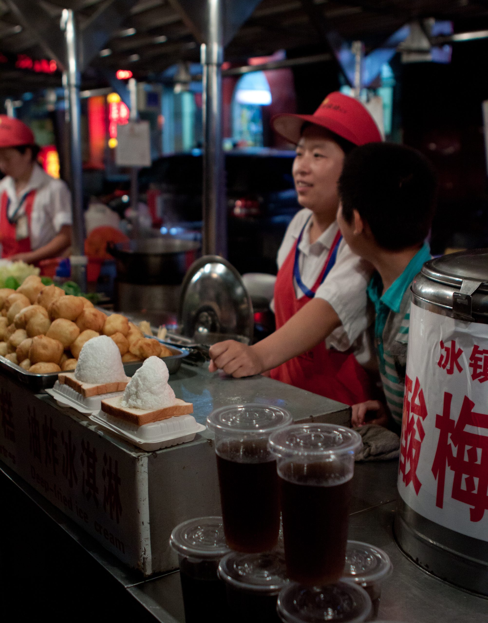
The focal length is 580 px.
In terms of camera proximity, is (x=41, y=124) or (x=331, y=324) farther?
(x=41, y=124)

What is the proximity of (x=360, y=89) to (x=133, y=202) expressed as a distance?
2.50 meters

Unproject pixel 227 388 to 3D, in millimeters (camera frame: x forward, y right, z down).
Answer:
(1551, -44, 205)

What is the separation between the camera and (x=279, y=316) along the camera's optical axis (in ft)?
7.98

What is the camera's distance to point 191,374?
1693 mm

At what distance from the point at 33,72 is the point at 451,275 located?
7135 millimetres

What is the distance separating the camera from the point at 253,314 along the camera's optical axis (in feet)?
8.50

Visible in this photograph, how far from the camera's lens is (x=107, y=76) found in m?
7.32

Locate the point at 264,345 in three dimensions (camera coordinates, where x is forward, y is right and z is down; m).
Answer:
(1.81, 0.06, 0.11)

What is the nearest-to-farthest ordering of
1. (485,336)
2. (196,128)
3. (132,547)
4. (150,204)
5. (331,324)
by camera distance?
(485,336)
(132,547)
(331,324)
(150,204)
(196,128)

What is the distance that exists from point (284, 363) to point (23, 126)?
310cm

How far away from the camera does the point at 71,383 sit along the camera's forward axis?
54.1 inches

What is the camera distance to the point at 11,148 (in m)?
4.24

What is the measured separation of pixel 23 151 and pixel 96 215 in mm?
1037

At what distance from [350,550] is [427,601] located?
200 millimetres

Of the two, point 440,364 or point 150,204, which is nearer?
point 440,364

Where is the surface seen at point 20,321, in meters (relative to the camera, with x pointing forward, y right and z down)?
(1.72, -0.66, 0.03)

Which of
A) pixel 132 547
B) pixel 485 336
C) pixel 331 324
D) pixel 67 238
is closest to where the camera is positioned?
pixel 485 336

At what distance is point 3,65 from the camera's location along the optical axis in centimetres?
629

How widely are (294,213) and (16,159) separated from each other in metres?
4.39

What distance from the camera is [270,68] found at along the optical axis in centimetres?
611

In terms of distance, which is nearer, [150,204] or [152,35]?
[152,35]

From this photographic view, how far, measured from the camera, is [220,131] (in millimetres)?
2729
